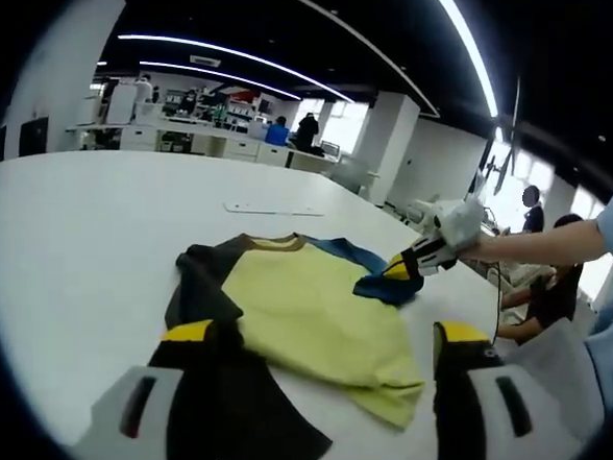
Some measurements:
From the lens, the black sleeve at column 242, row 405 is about 13.8 centimeters away.
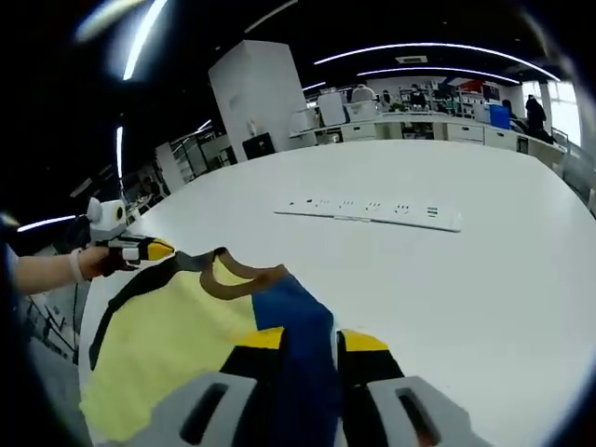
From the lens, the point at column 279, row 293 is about 17.2 centimeters away.
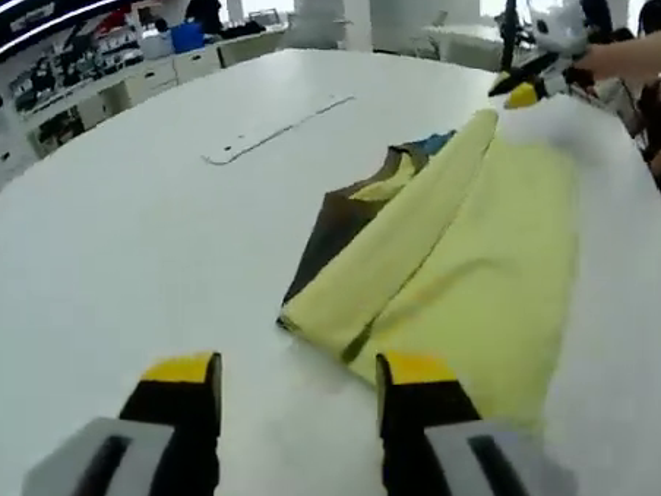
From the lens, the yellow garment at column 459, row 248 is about 21.6 centimeters away.
